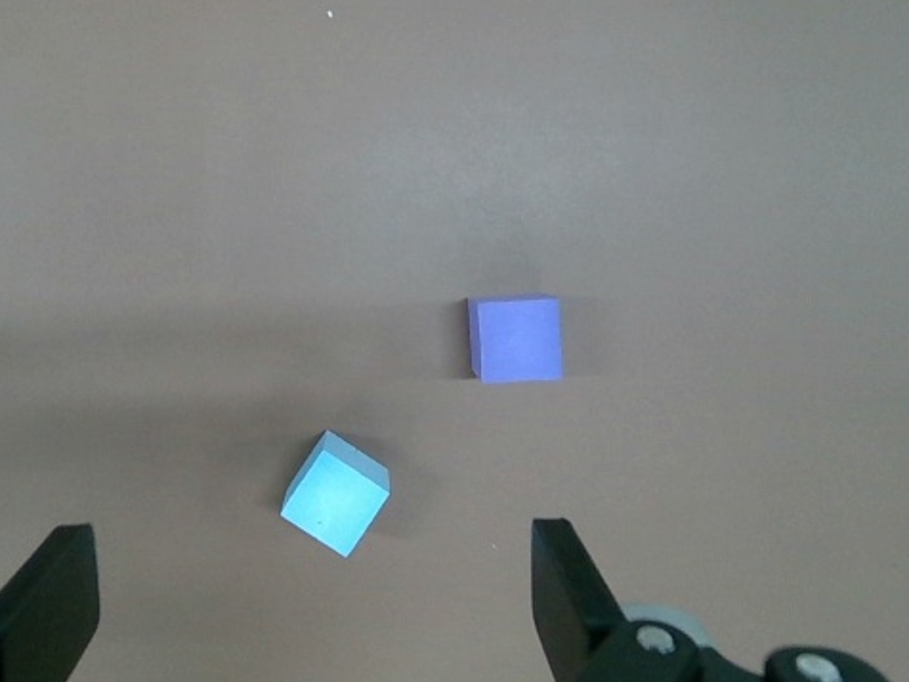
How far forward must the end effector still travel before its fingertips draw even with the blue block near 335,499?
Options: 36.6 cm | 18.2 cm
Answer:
36.6 cm
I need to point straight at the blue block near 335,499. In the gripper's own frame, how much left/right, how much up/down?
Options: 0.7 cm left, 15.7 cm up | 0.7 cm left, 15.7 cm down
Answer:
0.7 cm left, 15.7 cm down
